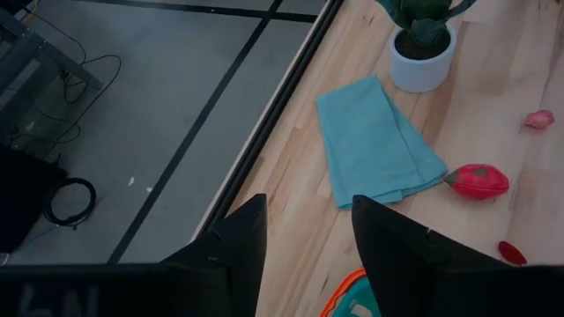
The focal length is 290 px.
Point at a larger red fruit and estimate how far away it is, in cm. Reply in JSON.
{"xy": [478, 181], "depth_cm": 35.8}
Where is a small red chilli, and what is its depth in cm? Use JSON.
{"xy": [512, 254], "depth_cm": 34.8}
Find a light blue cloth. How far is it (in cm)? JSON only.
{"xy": [386, 166], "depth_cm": 43.8}
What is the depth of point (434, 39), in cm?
41.3
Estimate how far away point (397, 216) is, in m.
0.087
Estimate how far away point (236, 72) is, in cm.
190.2
